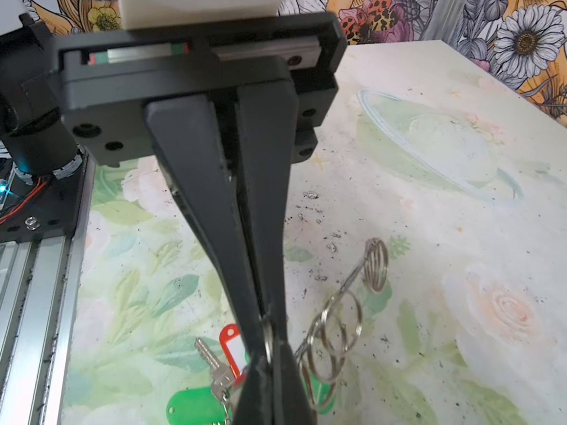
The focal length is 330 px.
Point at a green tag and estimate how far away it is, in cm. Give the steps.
Location: (195, 409)
Edge pixels: (166, 411), (221, 404)
Size in the image = √((221 − 166)² + (411 − 404)²) = 55 px
Real size ≈ 3.9 cm
Distance = focal length × real size / size in the image = 330 × 3.9 / 55 = 23.4 cm
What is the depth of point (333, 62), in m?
0.13
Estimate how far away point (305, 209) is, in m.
0.37
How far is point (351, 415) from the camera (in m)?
0.24
